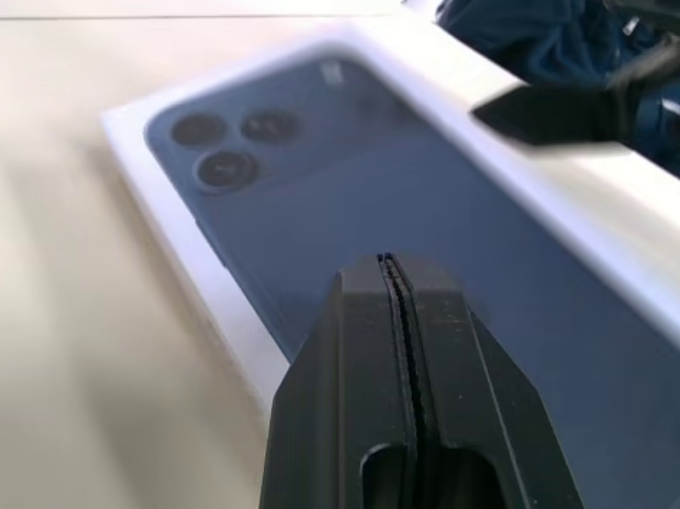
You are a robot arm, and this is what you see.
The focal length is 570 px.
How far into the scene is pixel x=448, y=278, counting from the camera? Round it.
Maybe 8 cm.

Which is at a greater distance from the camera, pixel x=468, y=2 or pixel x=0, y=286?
That's pixel x=468, y=2.

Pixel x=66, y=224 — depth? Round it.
Looks like 15 cm.

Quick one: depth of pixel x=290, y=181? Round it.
Around 16 cm.

